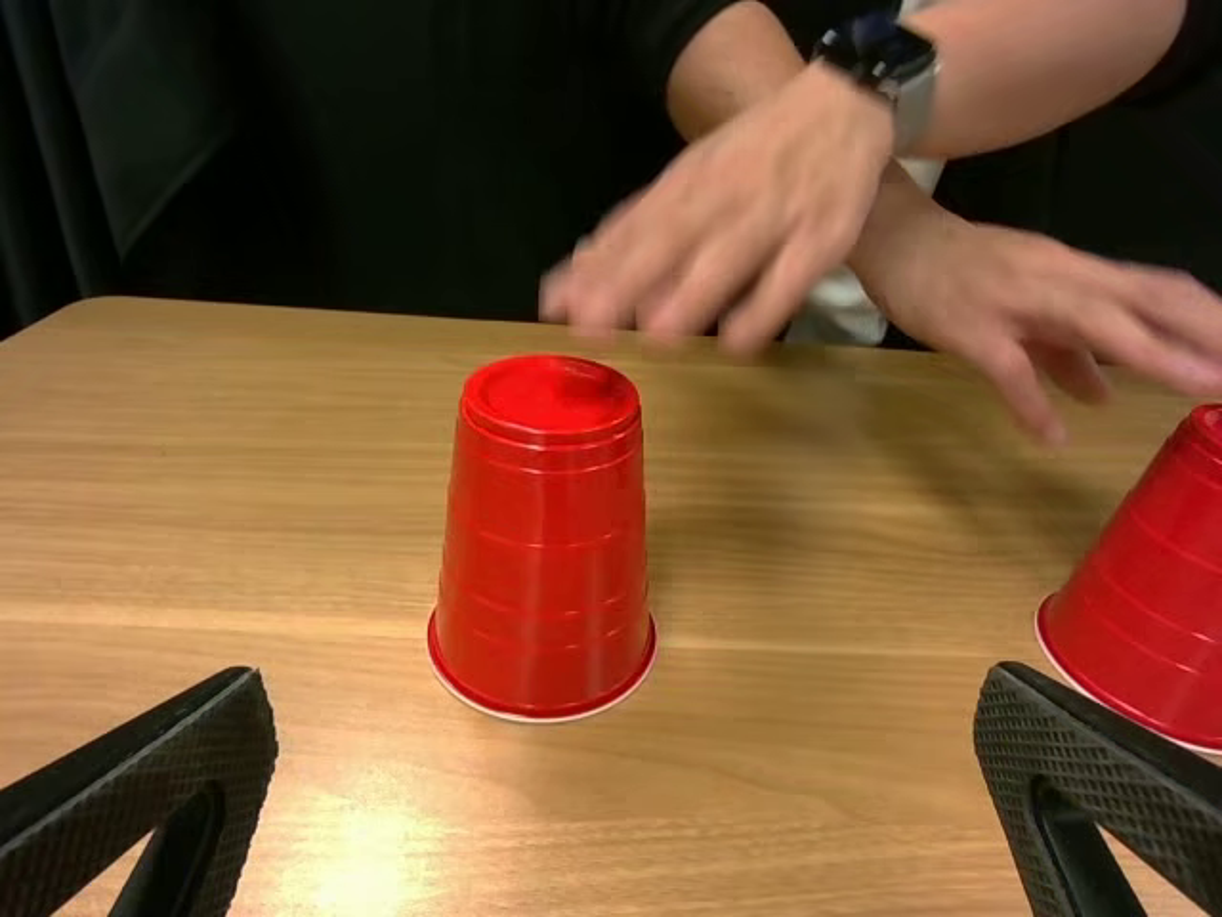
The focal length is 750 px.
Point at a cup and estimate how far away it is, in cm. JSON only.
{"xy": [541, 625], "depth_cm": 26.1}
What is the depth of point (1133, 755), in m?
0.06
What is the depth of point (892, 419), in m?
0.52
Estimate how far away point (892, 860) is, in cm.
24.0
